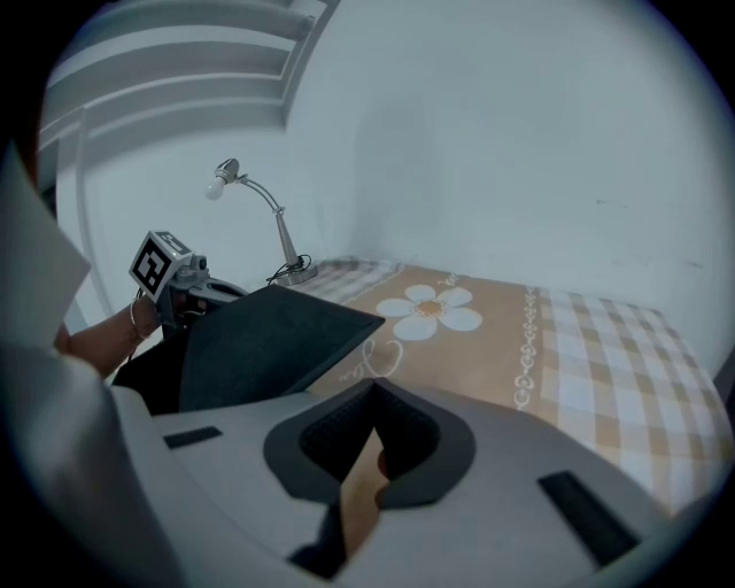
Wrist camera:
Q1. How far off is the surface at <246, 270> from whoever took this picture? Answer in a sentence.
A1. I'd estimate 65.4 cm.

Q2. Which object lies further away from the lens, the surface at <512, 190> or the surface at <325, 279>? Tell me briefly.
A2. The surface at <325, 279>, by depth.

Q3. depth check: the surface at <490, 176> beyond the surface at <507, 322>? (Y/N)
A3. Y.

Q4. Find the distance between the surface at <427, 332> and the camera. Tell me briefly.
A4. Depth: 22.9 cm.

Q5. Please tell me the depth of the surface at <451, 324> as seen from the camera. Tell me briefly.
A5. About 23.5 cm from the camera.

